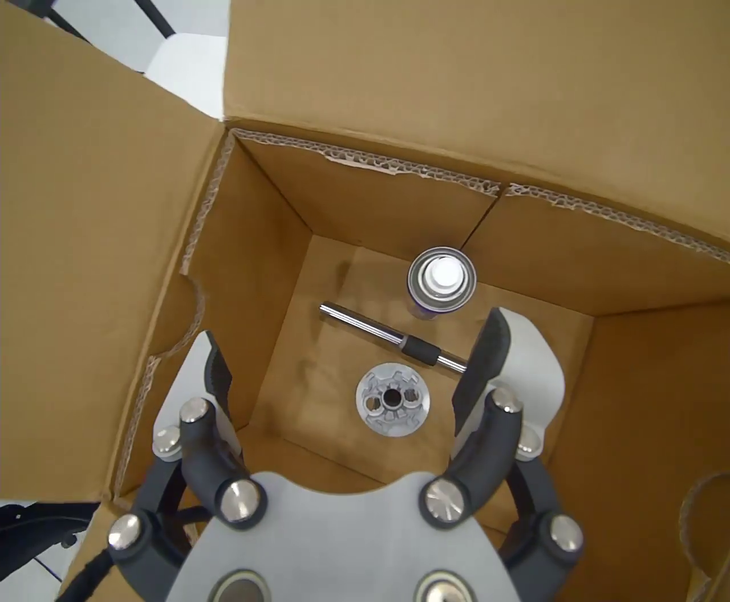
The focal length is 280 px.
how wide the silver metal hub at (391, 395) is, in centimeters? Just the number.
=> 5.8
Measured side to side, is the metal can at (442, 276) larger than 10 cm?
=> no
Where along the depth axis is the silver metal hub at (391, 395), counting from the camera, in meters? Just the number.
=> 0.221
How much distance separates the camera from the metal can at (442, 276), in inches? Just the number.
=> 6.5
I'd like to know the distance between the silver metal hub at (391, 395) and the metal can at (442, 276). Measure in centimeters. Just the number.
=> 10.8
